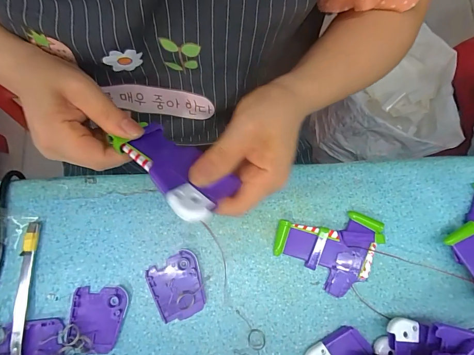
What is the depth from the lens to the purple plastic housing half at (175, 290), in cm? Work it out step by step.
Edges: (169, 257), (192, 315)
True size parallel to the image plane ≈ 6.4 cm
Size in the image = sqrt((192 - 169)^2 + (315 - 257)^2) = 62 px
Focal length ≈ 300 px
Distance = focal length * true size / size in the image = 300 * 6.4 / 62 = 31.0 cm
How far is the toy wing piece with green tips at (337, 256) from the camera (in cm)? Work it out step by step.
Edges: (274, 241), (385, 241)
True size parallel to the image plane ≈ 11.8 cm
Size in the image = 385 - 274 = 111 px
Distance = focal length * true size / size in the image = 300 * 11.8 / 111 = 31.9 cm
